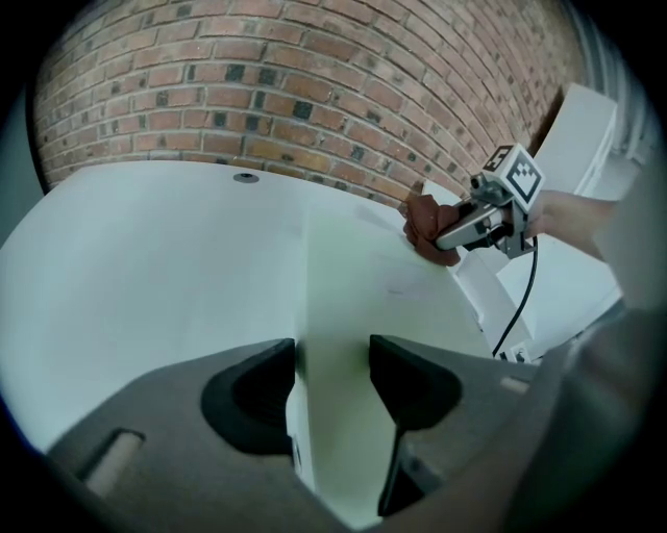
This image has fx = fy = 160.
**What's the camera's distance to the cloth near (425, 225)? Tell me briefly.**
It's about 21.3 cm away.

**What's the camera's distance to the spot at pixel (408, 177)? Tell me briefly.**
It's about 47.3 cm away.

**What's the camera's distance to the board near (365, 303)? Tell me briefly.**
It's about 11.8 cm away.

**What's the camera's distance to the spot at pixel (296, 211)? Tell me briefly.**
It's about 28.7 cm away.

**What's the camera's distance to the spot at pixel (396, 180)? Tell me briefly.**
It's about 47.9 cm away.

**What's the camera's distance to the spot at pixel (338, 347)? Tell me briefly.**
It's about 9.5 cm away.

